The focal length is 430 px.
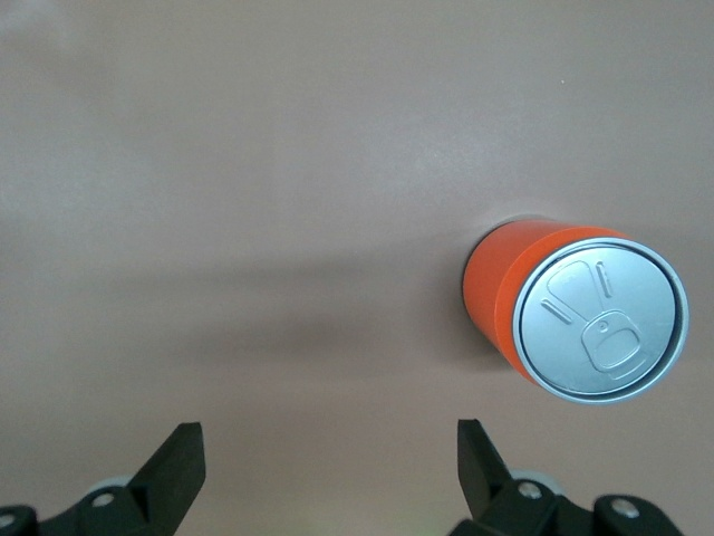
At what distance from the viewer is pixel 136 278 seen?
63.9 centimetres

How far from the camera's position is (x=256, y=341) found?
64.6 cm

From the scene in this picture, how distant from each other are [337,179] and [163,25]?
0.32 meters

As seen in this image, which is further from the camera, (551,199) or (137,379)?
(137,379)

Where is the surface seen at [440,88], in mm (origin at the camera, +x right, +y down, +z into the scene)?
(108, -244, 581)

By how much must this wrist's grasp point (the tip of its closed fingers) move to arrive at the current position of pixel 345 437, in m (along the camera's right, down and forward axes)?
(-0.012, 0.198, 0.499)

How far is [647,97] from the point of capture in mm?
570

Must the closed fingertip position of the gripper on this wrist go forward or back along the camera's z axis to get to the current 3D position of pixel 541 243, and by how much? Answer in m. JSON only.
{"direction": "forward", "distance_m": 0.274}

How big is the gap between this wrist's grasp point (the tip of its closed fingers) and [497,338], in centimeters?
34.7

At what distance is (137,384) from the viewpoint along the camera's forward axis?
2.182ft

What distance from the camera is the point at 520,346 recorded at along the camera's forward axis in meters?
0.42

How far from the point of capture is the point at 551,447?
650 millimetres

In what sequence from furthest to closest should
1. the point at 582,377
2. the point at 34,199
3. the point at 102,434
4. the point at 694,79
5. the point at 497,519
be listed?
1. the point at 102,434
2. the point at 34,199
3. the point at 694,79
4. the point at 582,377
5. the point at 497,519

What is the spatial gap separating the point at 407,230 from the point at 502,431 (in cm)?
33.7

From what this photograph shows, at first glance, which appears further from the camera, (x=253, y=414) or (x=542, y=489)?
(x=253, y=414)

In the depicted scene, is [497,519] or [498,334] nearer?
[497,519]

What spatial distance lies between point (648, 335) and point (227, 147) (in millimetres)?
557

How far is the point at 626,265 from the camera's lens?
1.342 feet

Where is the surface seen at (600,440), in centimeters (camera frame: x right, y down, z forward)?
(36.3, 25.7, 64.4)

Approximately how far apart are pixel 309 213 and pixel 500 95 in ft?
1.00

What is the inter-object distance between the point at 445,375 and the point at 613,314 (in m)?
0.28

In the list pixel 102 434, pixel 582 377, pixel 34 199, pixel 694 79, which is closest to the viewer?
pixel 582 377

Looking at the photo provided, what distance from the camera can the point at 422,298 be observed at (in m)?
0.63

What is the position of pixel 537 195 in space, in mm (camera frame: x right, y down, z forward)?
(246, -102, 596)

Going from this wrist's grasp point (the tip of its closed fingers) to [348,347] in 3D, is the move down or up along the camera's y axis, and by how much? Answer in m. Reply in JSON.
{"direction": "down", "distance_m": 0.056}

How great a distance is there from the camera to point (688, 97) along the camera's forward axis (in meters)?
0.57

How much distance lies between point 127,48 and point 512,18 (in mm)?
523
